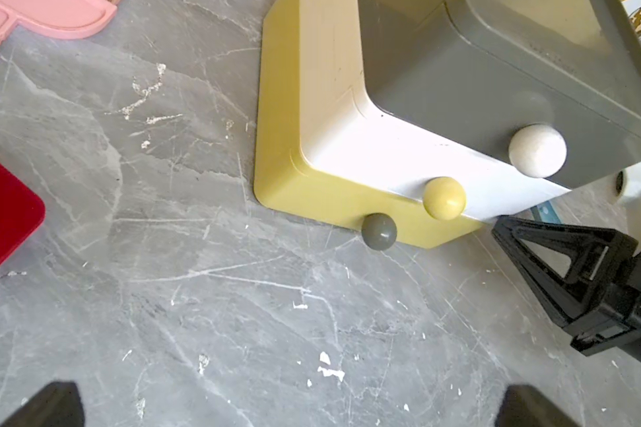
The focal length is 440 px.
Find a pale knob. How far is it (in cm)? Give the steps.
Location: (536, 149)
Opposite edges: (537, 124), (537, 177)
Span in pixels = 177 - 124 = 53 px
Physical span ≈ 2.8 cm
Depth = focal length · physical span / span in pixels = 440 · 2.8 / 53 = 23.2 cm
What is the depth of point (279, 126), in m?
0.34
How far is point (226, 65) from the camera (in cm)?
40.0
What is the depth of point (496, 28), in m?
0.20
